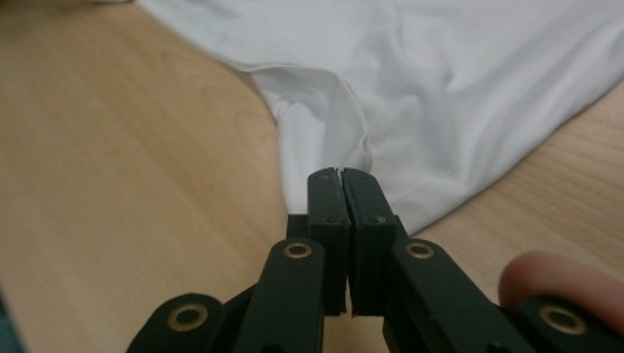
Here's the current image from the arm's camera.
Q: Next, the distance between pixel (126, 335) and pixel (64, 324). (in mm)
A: 28 millimetres
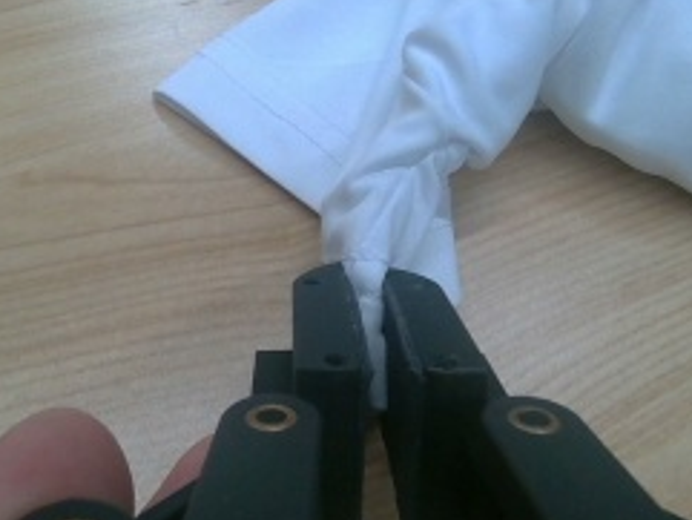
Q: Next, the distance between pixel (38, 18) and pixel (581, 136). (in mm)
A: 131 millimetres
